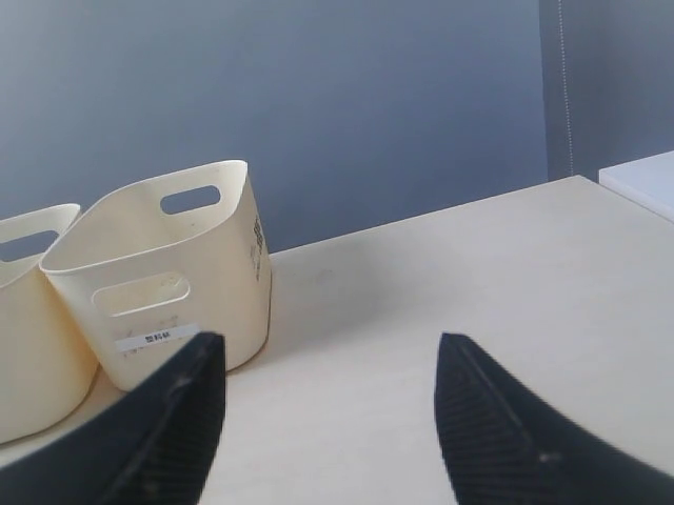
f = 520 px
Prompt: Depth of the point at <197, 485> from the viewer in centimeters?
Response: approx. 10.0 centimetres

Prompt: how far away is the point at <610, 94> from the point at <197, 485>
Use centimeters.
Response: approx. 91.0 centimetres

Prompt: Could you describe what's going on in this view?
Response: Two cream-coloured bins with cut-out handles stand at the left of a pale, mostly bare tabletop. A plain blue-grey wall or panel rises behind the table, and two dark gripper fingers reach in from the bottom of the view.

Prompt: how far away is the dark blue wall near <369, 105> from the point at <509, 261>
Use centimeters.
Response: approx. 48.4 centimetres

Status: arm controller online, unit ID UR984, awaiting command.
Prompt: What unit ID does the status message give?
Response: The unit ID is UR984.

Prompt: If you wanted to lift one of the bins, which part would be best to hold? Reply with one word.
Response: Handle

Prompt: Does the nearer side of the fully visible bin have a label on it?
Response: Yes, it does.

